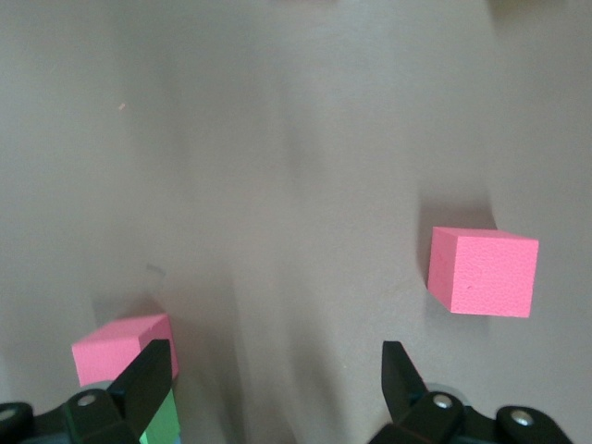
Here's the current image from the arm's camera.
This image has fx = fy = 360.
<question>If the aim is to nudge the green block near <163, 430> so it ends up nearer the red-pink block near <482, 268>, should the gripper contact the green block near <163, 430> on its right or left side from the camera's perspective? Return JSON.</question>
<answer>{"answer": "left"}</answer>
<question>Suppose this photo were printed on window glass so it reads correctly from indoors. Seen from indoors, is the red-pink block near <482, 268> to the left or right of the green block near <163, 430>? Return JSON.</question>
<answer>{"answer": "right"}</answer>
